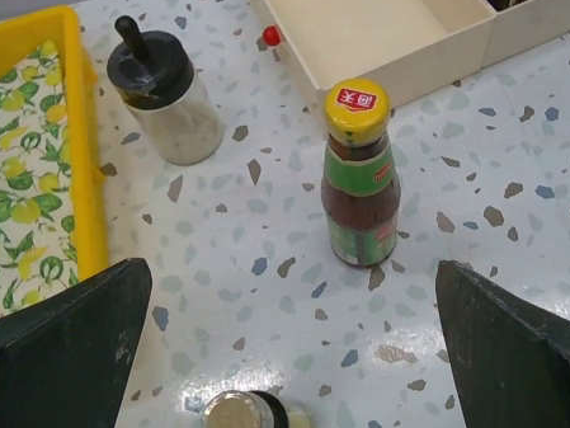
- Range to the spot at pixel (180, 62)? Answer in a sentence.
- Relative to the camera, the spot at pixel (180, 62) sits at a depth of 382 millimetres.
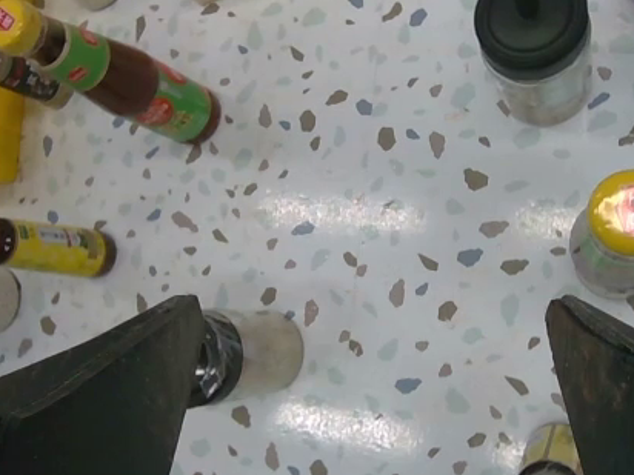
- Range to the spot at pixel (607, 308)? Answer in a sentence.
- Relative to the camera, the spot at pixel (607, 308) sits at a depth of 385 millimetres.
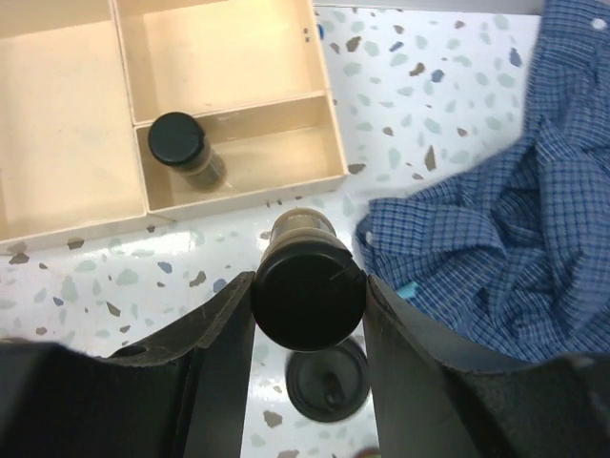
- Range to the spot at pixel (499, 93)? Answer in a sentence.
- Relative to the camera, the spot at pixel (499, 93) sits at a depth of 400 millimetres.
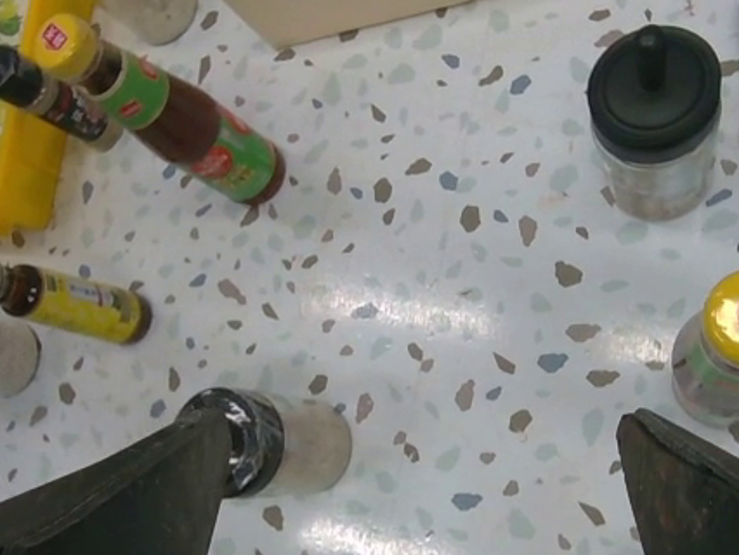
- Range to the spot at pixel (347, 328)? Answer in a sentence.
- Relative to the camera, the spot at pixel (347, 328) sits at a depth of 484 millimetres.
